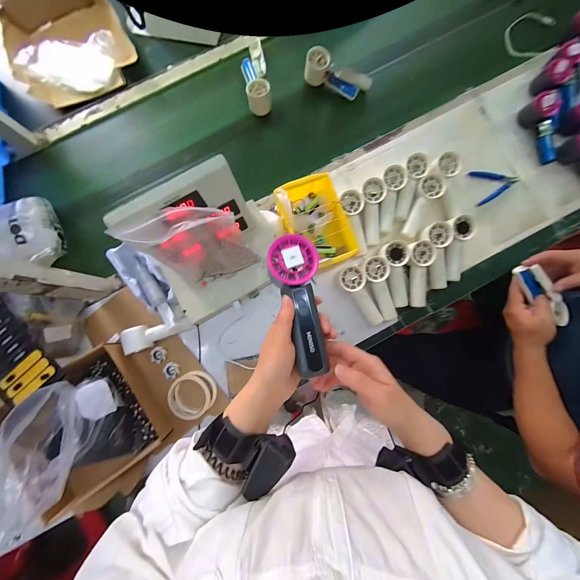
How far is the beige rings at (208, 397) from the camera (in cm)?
54.5
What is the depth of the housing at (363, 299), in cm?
54.4
